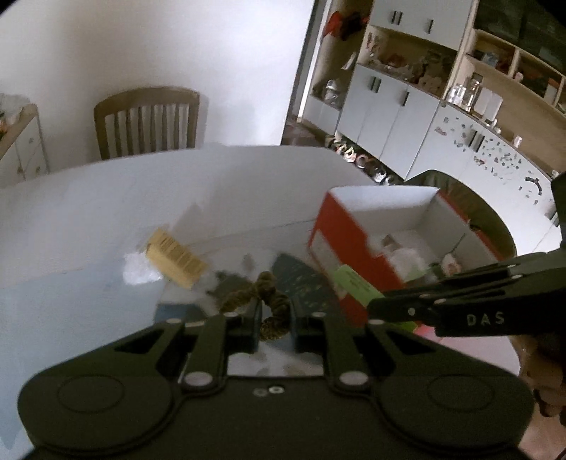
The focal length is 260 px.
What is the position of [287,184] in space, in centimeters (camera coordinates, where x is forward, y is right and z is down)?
(51.4, 1.8, -11.3)

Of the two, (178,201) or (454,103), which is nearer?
(178,201)

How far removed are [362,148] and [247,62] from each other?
1.651 m

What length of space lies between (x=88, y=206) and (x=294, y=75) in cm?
119.5

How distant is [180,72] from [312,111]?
2.174m

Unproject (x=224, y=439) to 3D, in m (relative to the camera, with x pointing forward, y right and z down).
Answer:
(0.040, -0.011, 0.039)

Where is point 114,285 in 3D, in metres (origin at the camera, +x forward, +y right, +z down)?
(0.280, -0.203, 0.055)

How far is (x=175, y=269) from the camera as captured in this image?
281mm

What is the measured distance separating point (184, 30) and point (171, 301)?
3.514 ft

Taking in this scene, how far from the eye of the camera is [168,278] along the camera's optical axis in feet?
1.006

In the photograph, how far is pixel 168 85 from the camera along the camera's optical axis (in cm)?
91.5

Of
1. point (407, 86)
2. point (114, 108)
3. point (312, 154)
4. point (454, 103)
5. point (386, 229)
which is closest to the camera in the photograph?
point (386, 229)

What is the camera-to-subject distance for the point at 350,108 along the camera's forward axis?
2280 millimetres

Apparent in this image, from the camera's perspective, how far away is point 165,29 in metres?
0.723

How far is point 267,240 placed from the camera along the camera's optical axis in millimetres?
391

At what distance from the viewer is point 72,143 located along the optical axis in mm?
830

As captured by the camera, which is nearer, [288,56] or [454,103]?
[288,56]

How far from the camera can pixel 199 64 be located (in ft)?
2.993

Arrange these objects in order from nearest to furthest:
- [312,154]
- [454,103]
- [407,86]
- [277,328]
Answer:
[277,328] < [312,154] < [454,103] < [407,86]

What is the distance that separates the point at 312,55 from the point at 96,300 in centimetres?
307.7

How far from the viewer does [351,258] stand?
11.94 inches

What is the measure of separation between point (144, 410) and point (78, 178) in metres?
0.542

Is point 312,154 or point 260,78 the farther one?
point 260,78
